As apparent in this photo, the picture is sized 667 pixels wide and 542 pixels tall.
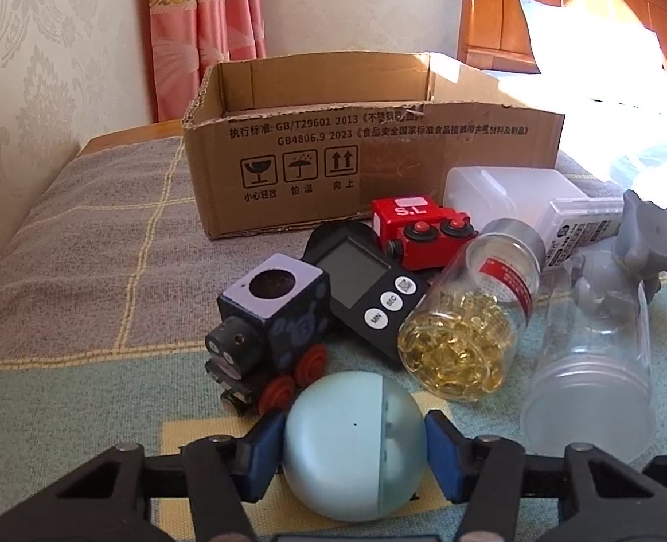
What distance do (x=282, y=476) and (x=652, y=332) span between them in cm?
21.8

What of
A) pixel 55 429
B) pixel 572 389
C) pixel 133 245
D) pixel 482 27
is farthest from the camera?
pixel 482 27

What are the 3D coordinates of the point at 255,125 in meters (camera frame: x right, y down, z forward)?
(-0.043, -0.080, 0.224)

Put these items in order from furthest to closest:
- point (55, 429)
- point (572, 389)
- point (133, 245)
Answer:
point (133, 245)
point (55, 429)
point (572, 389)

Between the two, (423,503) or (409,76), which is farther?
(409,76)

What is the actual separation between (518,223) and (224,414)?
0.168 meters

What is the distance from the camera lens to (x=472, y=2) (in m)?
1.141

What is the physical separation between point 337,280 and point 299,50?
4.449 feet

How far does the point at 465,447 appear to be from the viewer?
0.104m

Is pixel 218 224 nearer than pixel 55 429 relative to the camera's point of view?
No

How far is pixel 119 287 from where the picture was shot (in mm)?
230

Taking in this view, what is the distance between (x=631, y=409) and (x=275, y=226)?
0.721 ft

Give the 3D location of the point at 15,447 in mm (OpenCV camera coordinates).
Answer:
(-150, 76, 146)

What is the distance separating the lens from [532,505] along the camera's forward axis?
13.0 centimetres

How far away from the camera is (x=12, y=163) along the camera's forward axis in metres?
0.303

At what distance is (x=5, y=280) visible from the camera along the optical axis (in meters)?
0.233

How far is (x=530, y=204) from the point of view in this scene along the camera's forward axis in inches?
8.92

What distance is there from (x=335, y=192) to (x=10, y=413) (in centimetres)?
22.5

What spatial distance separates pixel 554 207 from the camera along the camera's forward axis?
0.200 meters

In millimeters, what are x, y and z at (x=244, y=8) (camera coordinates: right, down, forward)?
(-223, -647, 888)

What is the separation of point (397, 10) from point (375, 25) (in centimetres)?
9.9

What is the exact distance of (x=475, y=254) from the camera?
0.593 ft

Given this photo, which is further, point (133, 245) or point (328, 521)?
point (133, 245)
